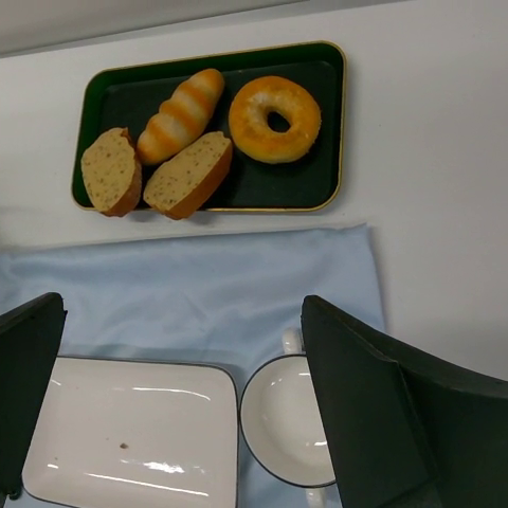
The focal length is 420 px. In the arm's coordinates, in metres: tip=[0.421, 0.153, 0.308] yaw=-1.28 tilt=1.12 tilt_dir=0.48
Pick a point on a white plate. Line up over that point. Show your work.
White plate: at (134, 434)
Going straight down, the gripper lands at: (298, 327)
Offset right in the image ~ -0.175 m
Offset up in the image ~ -0.111 m
Image right, in the arm's axes = (cos(yaw), sin(yaw)) = (cos(-1.28), sin(-1.28)) = (0.287, -0.958)
Image up, in the arm's axes = (-sin(yaw), cos(yaw)) = (0.958, 0.287)
Move = offset right * image right + offset up * image up = -0.175 * (0.287, -0.958) + (-0.111) * (0.958, 0.287) = (-0.157, 0.136) m
New position = tip + move = (0.421, 0.153) + (-0.157, 0.136) = (0.264, 0.289) m
Length of the move = sqrt((-0.157)**2 + 0.136**2) = 0.208 m
Already lined up (within 0.02 m)? 0.208 >= 0.02, so no
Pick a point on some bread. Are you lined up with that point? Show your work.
Bread: at (185, 180)
Going straight down, the gripper lands at: (298, 327)
Offset right in the image ~ -0.098 m
Offset up in the image ~ 0.145 m
Image right, in the arm's axes = (cos(yaw), sin(yaw)) = (cos(-1.28), sin(-1.28)) = (0.287, -0.958)
Image up, in the arm's axes = (-sin(yaw), cos(yaw)) = (0.958, 0.287)
Move = offset right * image right + offset up * image up = -0.098 * (0.287, -0.958) + 0.145 * (0.958, 0.287) = (0.111, 0.135) m
New position = tip + move = (0.421, 0.153) + (0.111, 0.135) = (0.532, 0.288) m
Length of the move = sqrt(0.111**2 + 0.135**2) = 0.175 m
Lined up (within 0.02 m)? 0.175 >= 0.02, so no
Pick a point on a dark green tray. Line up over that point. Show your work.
Dark green tray: at (122, 97)
Going straight down, the gripper lands at: (298, 327)
Offset right in the image ~ -0.204 m
Offset up in the image ~ 0.288 m
Image right, in the arm's axes = (cos(yaw), sin(yaw)) = (cos(-1.28), sin(-1.28)) = (0.287, -0.958)
Image up, in the arm's axes = (-sin(yaw), cos(yaw)) = (0.958, 0.287)
Move = offset right * image right + offset up * image up = -0.204 * (0.287, -0.958) + 0.288 * (0.958, 0.287) = (0.217, 0.278) m
New position = tip + move = (0.421, 0.153) + (0.217, 0.278) = (0.638, 0.431) m
Length of the move = sqrt(0.217**2 + 0.278**2) = 0.353 m
Already lined up (within 0.02 m)? 0.353 >= 0.02, so no
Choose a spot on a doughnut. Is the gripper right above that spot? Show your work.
Doughnut: at (268, 94)
Going straight down, the gripper lands at: (298, 327)
Offset right in the image ~ -0.013 m
Offset up in the image ~ 0.228 m
Image right, in the arm's axes = (cos(yaw), sin(yaw)) = (cos(-1.28), sin(-1.28)) = (0.287, -0.958)
Image up, in the arm's axes = (-sin(yaw), cos(yaw)) = (0.958, 0.287)
Move = offset right * image right + offset up * image up = -0.013 * (0.287, -0.958) + 0.228 * (0.958, 0.287) = (0.215, 0.078) m
New position = tip + move = (0.421, 0.153) + (0.215, 0.078) = (0.636, 0.231) m
Length of the move = sqrt(0.215**2 + 0.078**2) = 0.229 m
Lined up (within 0.02 m)? 0.229 >= 0.02, so no
